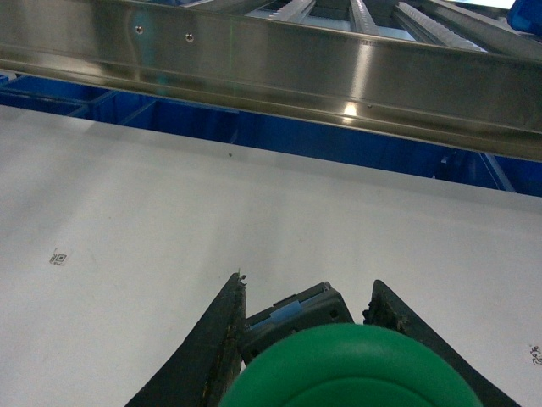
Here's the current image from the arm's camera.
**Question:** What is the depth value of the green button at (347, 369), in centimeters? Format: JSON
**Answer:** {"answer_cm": 5.6}

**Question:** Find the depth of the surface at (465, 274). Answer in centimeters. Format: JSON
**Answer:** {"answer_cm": 36.2}

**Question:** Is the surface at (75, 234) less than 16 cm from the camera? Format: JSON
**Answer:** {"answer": false}

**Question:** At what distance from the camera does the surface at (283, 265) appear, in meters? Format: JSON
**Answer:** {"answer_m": 0.346}

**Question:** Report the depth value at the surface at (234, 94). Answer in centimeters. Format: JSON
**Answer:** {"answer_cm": 38.4}

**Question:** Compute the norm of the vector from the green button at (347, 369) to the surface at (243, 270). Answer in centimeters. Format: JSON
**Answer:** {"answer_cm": 28.7}

